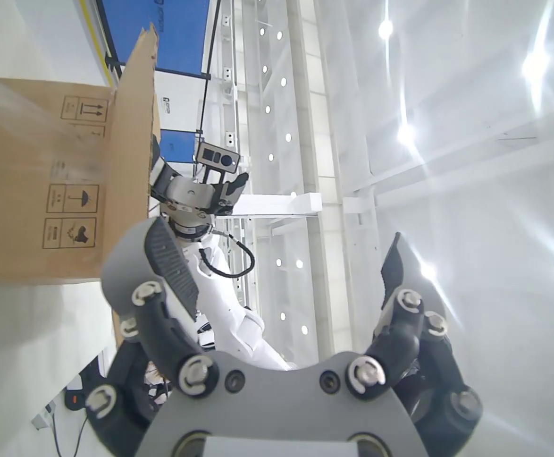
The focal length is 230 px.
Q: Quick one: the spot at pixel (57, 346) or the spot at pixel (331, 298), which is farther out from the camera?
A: The spot at pixel (331, 298).
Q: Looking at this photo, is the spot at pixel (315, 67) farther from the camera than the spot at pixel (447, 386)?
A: Yes.
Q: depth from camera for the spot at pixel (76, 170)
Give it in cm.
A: Approx. 23.2 centimetres.
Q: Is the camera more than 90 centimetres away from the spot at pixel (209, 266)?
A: No.
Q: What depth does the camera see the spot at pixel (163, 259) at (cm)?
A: Approx. 9.1 centimetres.
